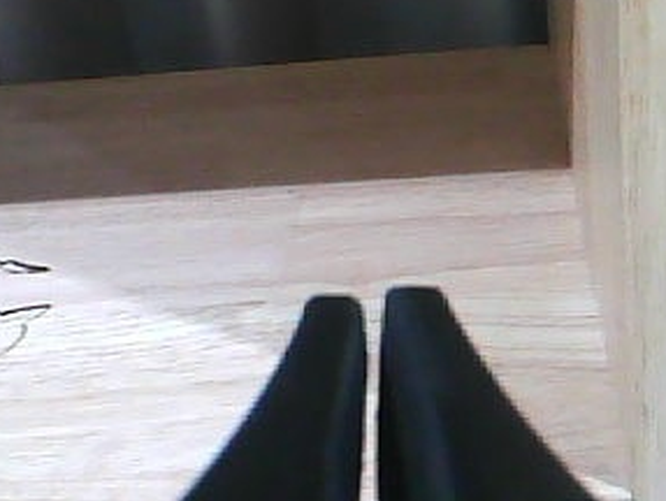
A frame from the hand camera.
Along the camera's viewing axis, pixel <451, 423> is 90 mm out.
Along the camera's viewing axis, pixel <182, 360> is 405 mm out.
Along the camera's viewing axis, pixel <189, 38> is 665 mm out.
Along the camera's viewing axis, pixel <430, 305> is 112 mm out.
